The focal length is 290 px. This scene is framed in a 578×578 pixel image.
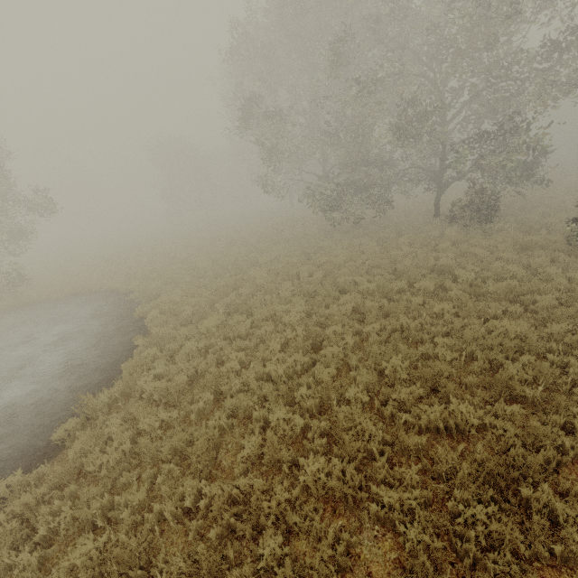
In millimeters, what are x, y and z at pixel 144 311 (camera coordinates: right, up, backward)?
(-6548, -999, -13055)

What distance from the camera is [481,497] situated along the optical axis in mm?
3982

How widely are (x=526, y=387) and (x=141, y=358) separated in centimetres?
964

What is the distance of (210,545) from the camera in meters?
3.89

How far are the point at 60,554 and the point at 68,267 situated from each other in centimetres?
2569

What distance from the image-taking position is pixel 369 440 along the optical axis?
16.4 ft

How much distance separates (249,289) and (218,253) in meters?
9.57

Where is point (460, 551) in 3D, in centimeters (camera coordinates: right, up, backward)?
(214, -328, -362)

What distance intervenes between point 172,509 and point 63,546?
1.82 m

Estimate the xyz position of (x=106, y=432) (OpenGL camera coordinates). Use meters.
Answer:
(-3.74, -2.93, -5.92)

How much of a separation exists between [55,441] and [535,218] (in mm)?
22860

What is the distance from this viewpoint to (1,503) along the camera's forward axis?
5.42 meters

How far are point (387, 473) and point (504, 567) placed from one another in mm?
1559

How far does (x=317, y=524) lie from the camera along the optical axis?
3.99 meters

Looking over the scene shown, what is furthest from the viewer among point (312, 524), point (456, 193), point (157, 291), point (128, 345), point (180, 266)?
point (456, 193)

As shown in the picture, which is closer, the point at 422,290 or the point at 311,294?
the point at 422,290

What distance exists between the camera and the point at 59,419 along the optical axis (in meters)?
7.40

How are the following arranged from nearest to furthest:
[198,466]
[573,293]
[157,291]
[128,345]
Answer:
1. [198,466]
2. [573,293]
3. [128,345]
4. [157,291]

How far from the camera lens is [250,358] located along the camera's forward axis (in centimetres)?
817

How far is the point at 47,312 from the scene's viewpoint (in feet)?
52.0

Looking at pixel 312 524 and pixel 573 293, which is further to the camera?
pixel 573 293

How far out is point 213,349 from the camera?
9.02m

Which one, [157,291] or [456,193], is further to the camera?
[456,193]
